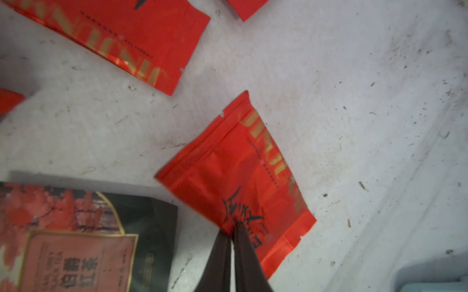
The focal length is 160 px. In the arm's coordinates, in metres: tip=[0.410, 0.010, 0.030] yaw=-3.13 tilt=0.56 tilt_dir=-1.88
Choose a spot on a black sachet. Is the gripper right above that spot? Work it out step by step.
Black sachet: pixel (149, 228)
Going straight down, the gripper lands at: (230, 231)
Error right in the image: about -0.048 m
Error up in the image: about 0.004 m
Image right, in the arm's axes = (cos(yaw), sin(yaw)) = (cos(-3.13), sin(-3.13)) = (-1.000, -0.012)
Image up, in the arm's axes = (-sin(yaw), cos(yaw)) = (0.012, -1.000)
Move = error right * image right + error up * image up = -0.048 * (-1.000, -0.012) + 0.004 * (0.012, -1.000) = (0.048, -0.003) m
Target = tip + move = (0.410, 0.010) + (0.048, -0.003) = (0.458, 0.007) m
Length of the move = sqrt(0.048^2 + (-0.003)^2) = 0.048 m
Lined up (within 0.02 m)? 0.048 >= 0.02, so no
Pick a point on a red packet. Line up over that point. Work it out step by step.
Red packet: pixel (235, 162)
Going straight down, the gripper lands at: (230, 231)
Error right in the image: about 0.003 m
Error up in the image: about 0.040 m
Image right, in the arm's axes = (cos(yaw), sin(yaw)) = (cos(-3.13), sin(-3.13)) = (-1.000, -0.012)
Image up, in the arm's axes = (-sin(yaw), cos(yaw)) = (0.012, -1.000)
Move = error right * image right + error up * image up = 0.003 * (-1.000, -0.012) + 0.040 * (0.012, -1.000) = (-0.003, -0.040) m
Target = tip + move = (0.410, 0.010) + (-0.003, -0.040) = (0.407, -0.030) m
Length of the move = sqrt((-0.003)^2 + (-0.040)^2) = 0.040 m
Lined up to begin with (within 0.02 m)? 0.040 >= 0.02, so no
